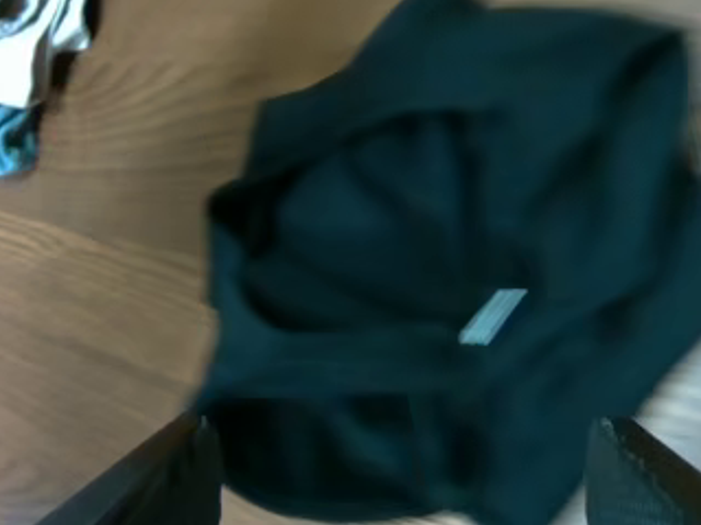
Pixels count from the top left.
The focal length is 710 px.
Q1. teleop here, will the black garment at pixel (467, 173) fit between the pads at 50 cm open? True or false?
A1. true

